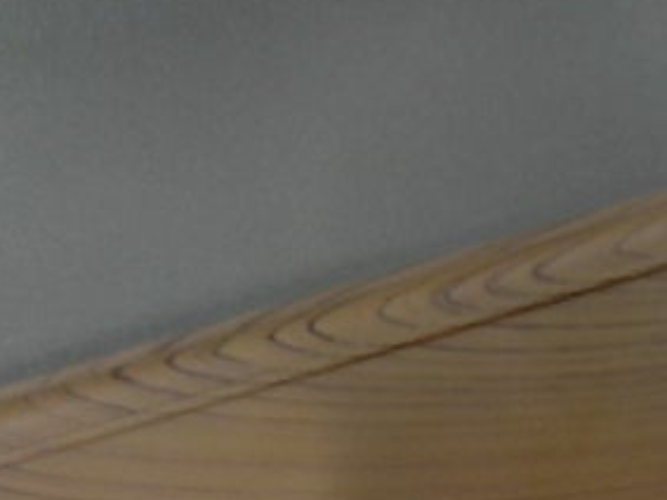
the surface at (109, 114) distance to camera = 9in
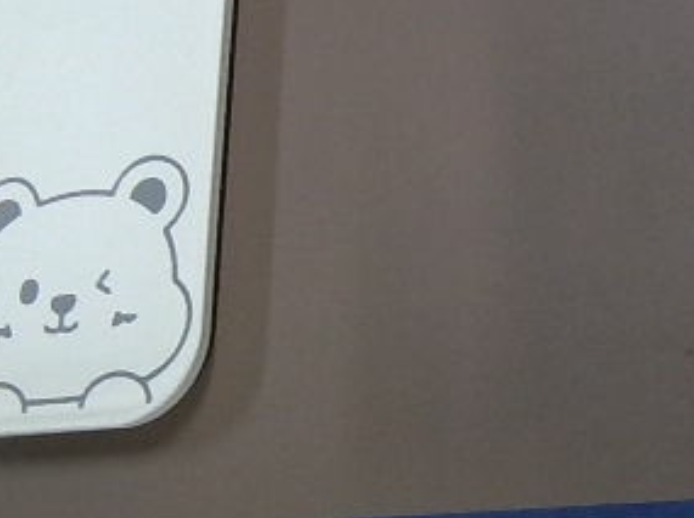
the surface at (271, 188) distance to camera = 17in
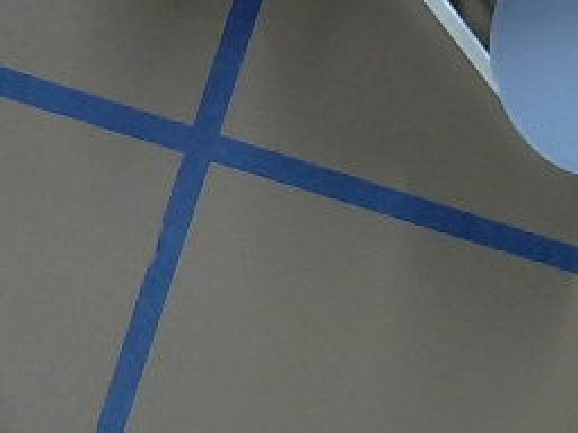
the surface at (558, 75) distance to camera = 12in
